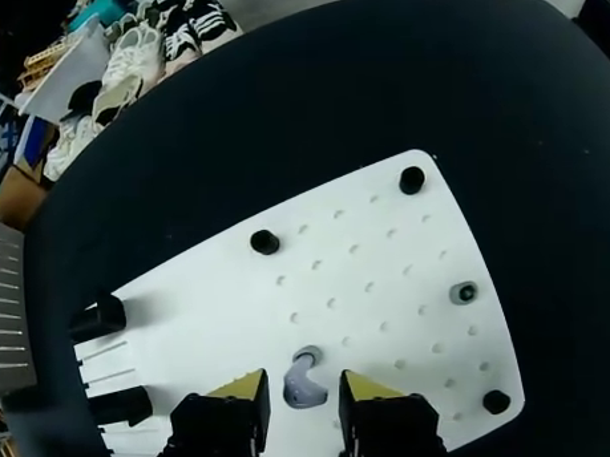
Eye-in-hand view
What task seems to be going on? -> The gripper seems to be reaching for a small grey-lavender object on the white board.
Can you tell how far the point at (456,359) is from the camera? Roughly is fine. -> The distance from the camera to the point at (456,359) comes out to 0.11 m.
Checking: how far is the point at (100,381) from my camera right now? Roughly is fine. -> The distance between the lens and the point at (100,381) is 0.15 m.
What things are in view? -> There's a white board with black pegs, a small grey-lavender object, gripper fingers, several shoes and a grey slatted item.
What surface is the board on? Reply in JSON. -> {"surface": "dark, round-edged table"}
Is it the white board located at (406,278) or the point located at (299,383) that's farther from the camera? -> Between the white board located at (406,278) and the point located at (299,383), the one lying at greater depth is the white board.
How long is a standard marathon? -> A standard marathon is about 42.2 kilometres long.
Please determine whether the point at (246,85) is closer to the camera than the point at (395,270). Reply YES or NO. -> NO
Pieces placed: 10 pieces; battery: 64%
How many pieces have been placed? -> 10 pieces have been placed.
